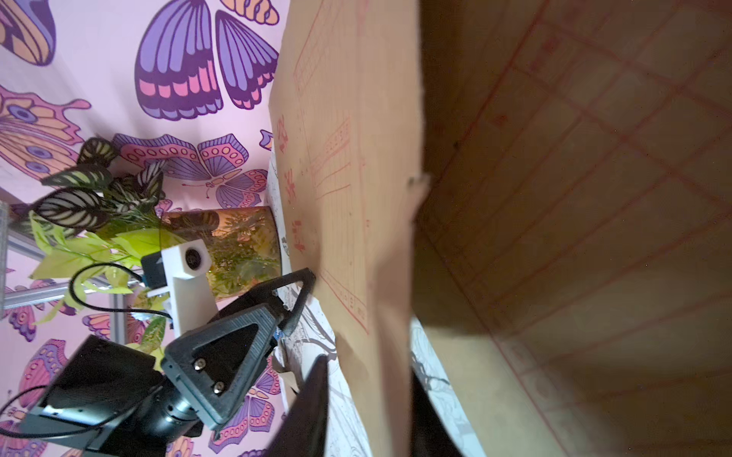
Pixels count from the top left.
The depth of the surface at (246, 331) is 7.8 in.
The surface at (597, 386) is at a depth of 2.5 in.
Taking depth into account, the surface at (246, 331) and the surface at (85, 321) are 34.0 in apart.
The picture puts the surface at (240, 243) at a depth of 16.5 in.
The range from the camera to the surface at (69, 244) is 11.9 in.
